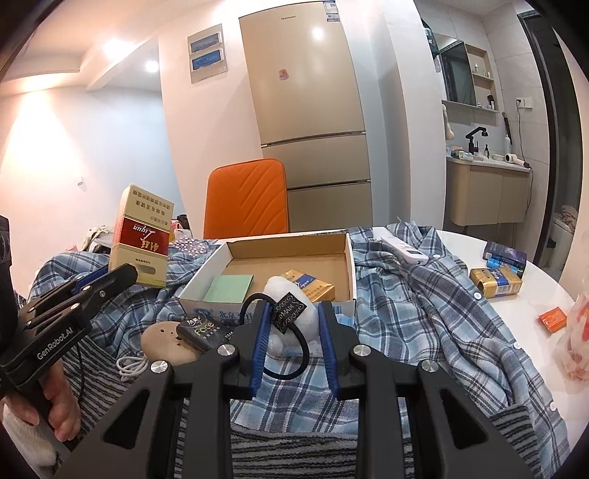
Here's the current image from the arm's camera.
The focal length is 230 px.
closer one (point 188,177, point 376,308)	Point 376,308.
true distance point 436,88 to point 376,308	50.5 in.
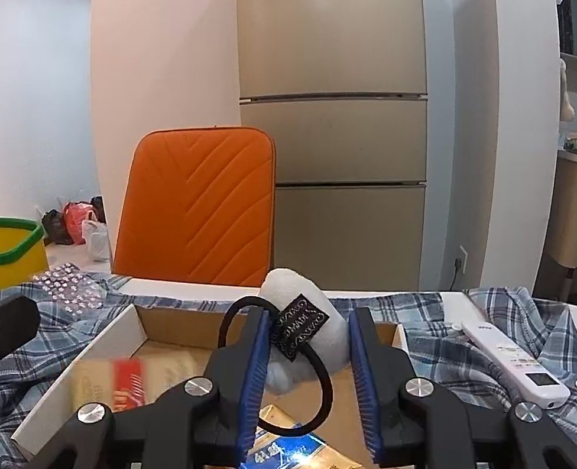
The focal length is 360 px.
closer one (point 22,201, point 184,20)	Point 184,20.
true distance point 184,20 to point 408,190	47.5 in.
